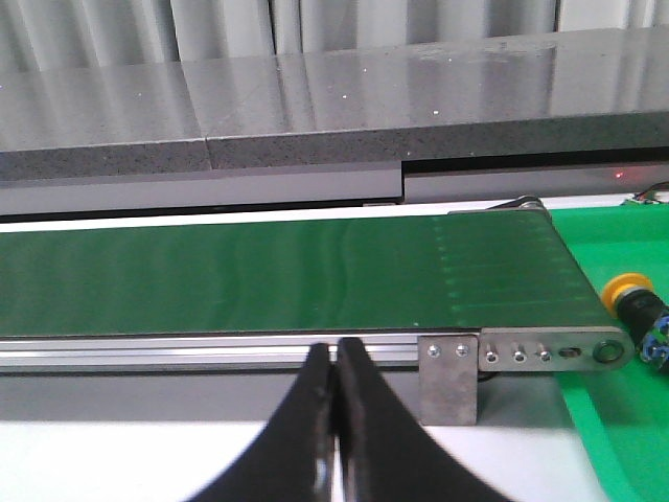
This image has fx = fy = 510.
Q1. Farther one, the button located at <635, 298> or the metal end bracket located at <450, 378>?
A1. button

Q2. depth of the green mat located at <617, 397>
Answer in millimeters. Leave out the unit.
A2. 314

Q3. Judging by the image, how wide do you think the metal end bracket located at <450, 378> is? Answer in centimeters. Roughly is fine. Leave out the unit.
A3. 3

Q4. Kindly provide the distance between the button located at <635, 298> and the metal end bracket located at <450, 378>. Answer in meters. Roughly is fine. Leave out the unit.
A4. 0.15

